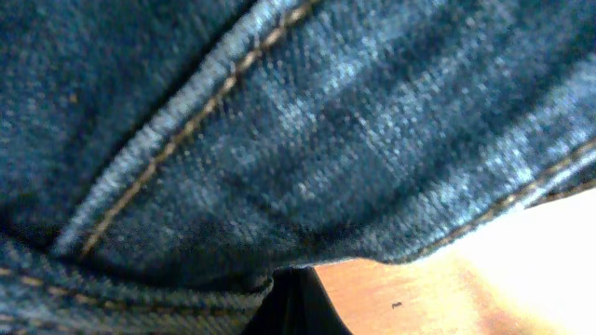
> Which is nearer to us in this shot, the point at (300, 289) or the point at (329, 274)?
The point at (300, 289).
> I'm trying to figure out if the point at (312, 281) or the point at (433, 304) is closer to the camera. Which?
The point at (312, 281).
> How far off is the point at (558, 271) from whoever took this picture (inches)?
11.2 inches.
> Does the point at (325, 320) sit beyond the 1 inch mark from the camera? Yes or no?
Yes.
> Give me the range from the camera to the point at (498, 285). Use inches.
11.2 inches.
